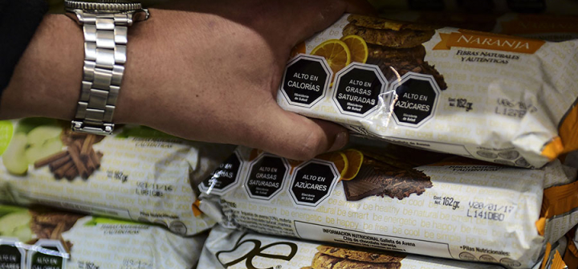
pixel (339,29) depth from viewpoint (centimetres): 49
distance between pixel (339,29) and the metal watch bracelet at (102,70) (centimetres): 14
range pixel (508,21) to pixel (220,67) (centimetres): 18
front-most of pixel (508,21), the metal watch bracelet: metal watch bracelet
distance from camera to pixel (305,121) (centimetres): 48
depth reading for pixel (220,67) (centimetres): 46
